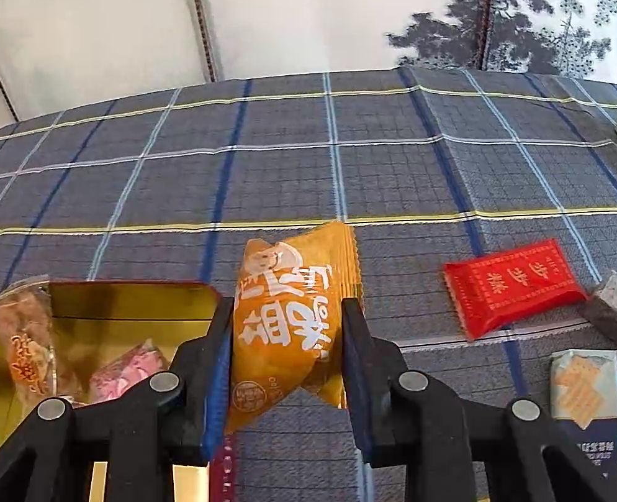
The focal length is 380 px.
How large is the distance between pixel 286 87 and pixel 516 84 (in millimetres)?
332

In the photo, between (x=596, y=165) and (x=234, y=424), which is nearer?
(x=234, y=424)

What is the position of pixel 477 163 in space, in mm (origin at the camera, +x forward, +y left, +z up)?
(345, -168, 83)

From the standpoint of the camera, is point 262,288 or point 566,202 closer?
point 262,288

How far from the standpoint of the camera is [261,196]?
33.4 centimetres

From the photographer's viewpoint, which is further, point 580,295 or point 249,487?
point 580,295

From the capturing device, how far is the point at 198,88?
1.594ft

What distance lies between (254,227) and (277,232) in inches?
0.80

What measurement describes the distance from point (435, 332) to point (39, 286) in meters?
0.268

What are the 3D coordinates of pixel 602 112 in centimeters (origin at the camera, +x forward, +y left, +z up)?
(41.0, -43.6, 18.7)

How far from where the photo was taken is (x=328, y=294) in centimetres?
10.1

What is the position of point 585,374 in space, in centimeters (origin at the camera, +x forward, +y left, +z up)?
(19.0, -17.8, -8.5)

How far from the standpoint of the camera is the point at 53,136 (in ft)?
1.465

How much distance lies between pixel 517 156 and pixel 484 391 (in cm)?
25.7

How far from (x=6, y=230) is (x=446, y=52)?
0.725m

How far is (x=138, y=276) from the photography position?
0.931 feet

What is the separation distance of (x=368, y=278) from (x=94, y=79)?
0.669 meters

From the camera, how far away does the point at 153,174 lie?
0.366 meters

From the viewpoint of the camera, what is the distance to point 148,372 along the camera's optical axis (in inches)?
7.80

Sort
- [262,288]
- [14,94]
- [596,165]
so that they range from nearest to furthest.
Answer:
[262,288] → [596,165] → [14,94]

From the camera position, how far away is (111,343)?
0.805 ft

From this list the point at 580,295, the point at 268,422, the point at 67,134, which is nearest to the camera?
the point at 268,422

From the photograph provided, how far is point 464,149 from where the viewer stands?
359 millimetres
